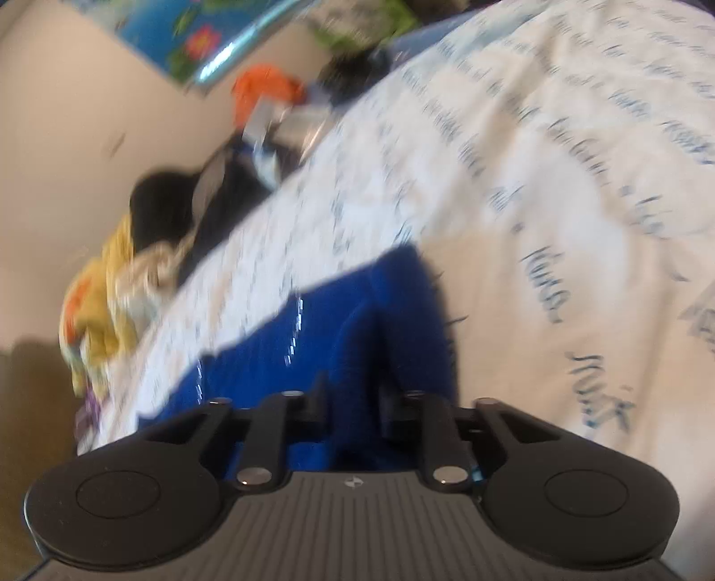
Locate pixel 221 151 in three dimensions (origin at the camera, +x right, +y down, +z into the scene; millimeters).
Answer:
(-424, -479, 939)

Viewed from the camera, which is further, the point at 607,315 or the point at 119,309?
the point at 119,309

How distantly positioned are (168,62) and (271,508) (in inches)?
95.48

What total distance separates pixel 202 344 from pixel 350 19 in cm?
223.6

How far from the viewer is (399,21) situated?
5.433ft

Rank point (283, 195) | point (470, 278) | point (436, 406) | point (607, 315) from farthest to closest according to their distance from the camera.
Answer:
point (283, 195) → point (470, 278) → point (607, 315) → point (436, 406)

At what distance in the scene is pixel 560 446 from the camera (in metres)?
0.060

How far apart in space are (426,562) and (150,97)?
2.410 m

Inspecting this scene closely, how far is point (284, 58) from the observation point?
177.4cm

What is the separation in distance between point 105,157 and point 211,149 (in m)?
0.758

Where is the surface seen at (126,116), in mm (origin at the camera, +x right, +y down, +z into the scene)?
(-1465, -1186, 1537)

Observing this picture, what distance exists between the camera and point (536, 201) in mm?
166

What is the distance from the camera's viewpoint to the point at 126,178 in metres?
1.713

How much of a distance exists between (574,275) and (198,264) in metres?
0.694

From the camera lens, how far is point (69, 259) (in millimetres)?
1711

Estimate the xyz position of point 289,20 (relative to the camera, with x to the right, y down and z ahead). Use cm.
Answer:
(-43.6, -189.8, 163.9)

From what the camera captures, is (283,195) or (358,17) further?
(358,17)

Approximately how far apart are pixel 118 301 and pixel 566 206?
3.233 ft

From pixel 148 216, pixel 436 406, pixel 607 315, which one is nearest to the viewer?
pixel 436 406

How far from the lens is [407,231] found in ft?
0.758

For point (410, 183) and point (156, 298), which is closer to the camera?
point (410, 183)

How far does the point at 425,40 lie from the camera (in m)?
0.476

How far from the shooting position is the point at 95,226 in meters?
1.730
